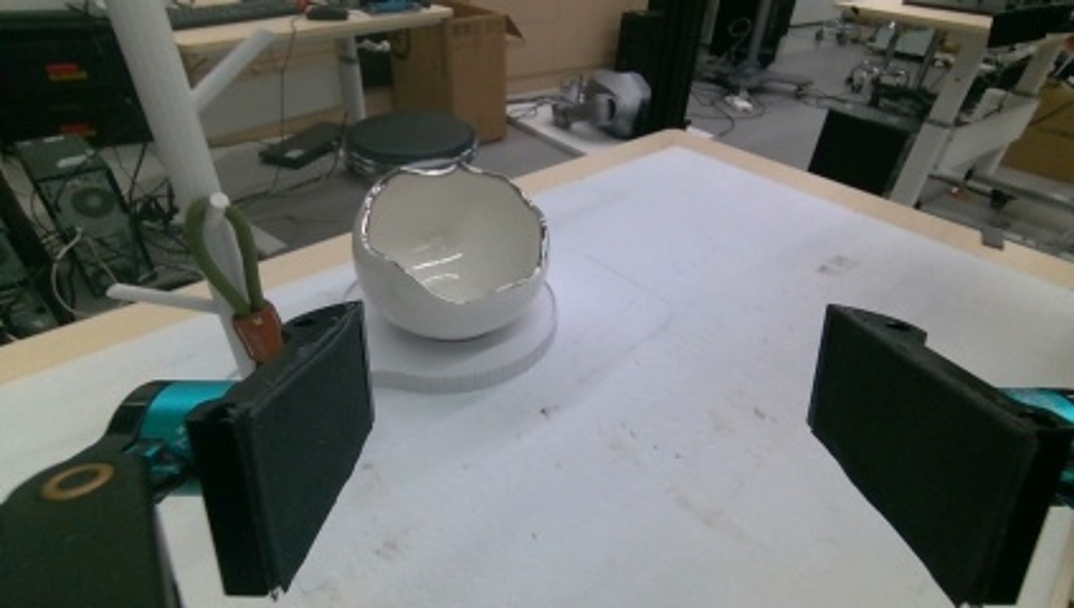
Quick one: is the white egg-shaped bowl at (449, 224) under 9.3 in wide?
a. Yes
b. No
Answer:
a
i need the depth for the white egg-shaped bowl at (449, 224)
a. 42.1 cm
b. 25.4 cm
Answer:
a
